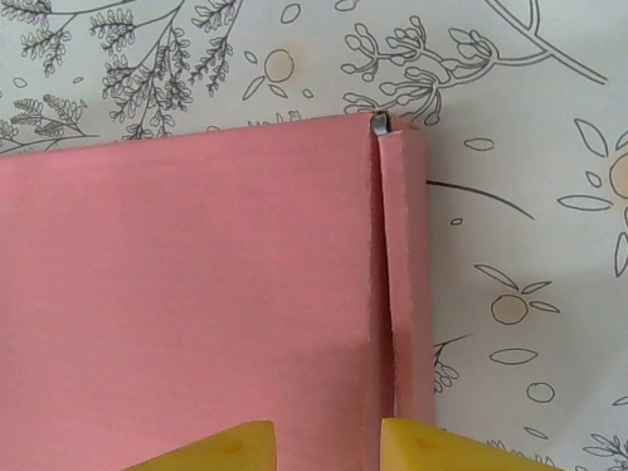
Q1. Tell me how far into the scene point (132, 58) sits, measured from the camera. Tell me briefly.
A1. From where the picture was taken, point (132, 58) is about 15.9cm away.

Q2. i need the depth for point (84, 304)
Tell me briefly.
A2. From where the picture was taken, point (84, 304) is about 13.3cm away.

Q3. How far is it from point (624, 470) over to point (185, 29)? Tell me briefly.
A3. As the crow flies, point (624, 470) to point (185, 29) is 16.8cm.

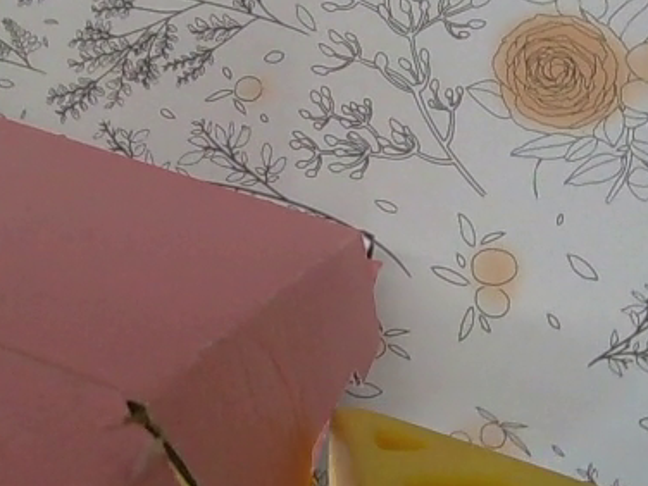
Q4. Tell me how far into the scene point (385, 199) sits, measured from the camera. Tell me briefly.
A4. From where the picture was taken, point (385, 199) is about 20.7cm away.

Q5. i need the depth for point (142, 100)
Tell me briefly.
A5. From where the picture was taken, point (142, 100) is about 21.7cm away.

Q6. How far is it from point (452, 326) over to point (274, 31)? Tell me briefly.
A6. As the crow flies, point (452, 326) to point (274, 31) is 10.9cm.

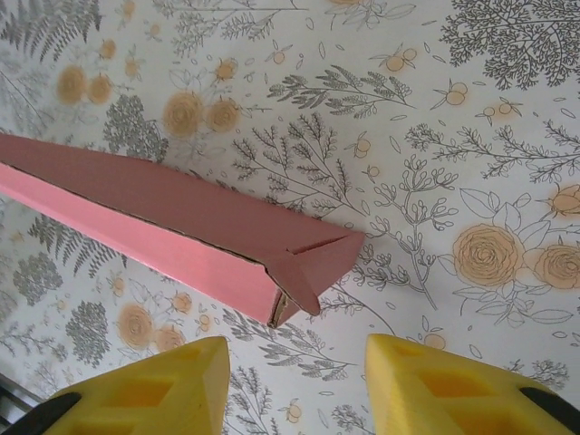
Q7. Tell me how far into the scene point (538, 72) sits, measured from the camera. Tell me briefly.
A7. From where the picture was taken, point (538, 72) is about 21.5cm away.

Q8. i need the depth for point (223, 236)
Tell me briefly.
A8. From where the picture was taken, point (223, 236) is about 13.9cm away.

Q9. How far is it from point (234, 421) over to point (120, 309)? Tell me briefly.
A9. As the crow flies, point (234, 421) to point (120, 309) is 14.5cm.

